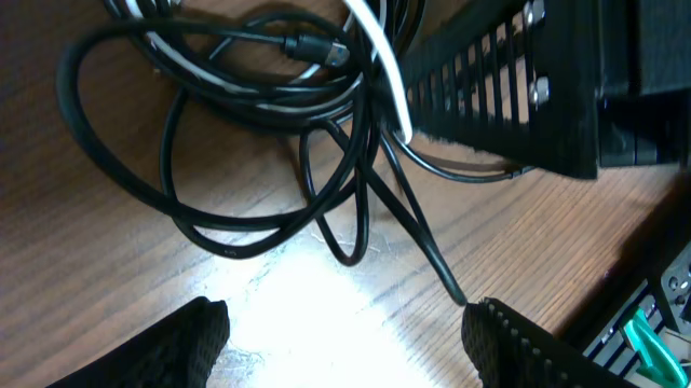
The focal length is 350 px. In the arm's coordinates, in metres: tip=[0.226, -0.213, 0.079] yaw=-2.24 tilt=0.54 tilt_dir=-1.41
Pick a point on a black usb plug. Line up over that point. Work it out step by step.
Black usb plug: pixel (310, 47)
Spot straight below the gripper: (279, 249)
Gap right in the image ≈ 0.011 m
Gap up in the image ≈ 0.098 m
Image right, in the arm's axes = (cos(yaw), sin(yaw)) = (cos(-2.24), sin(-2.24)) = (-0.620, -0.784)
Image up, in the arm's axes = (-sin(yaw), cos(yaw)) = (0.784, -0.620)
Move = gap right · image right + gap up · image up = 0.011 · (-0.620, -0.784) + 0.098 · (0.784, -0.620) = (0.070, -0.069) m
New position = tip + move = (0.226, -0.213) + (0.070, -0.069) = (0.296, -0.282) m
Distance to move = √(0.070² + (-0.069)²) = 0.098 m
Lined up to begin with (within 0.02 m)? 0.098 ≥ 0.02, so no
